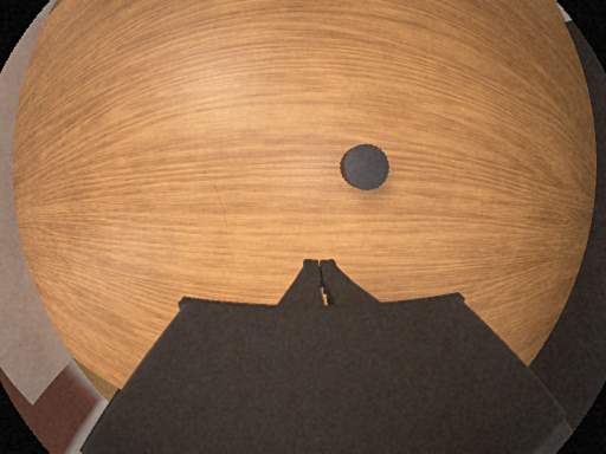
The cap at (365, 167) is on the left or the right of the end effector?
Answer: right
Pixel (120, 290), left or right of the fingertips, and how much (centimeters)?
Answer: left by 25.6
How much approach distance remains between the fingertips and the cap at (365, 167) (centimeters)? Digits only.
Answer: 3.5
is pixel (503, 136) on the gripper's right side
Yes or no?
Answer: Yes.
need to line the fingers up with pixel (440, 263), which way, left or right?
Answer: right
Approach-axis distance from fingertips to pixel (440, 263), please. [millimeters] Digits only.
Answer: 56
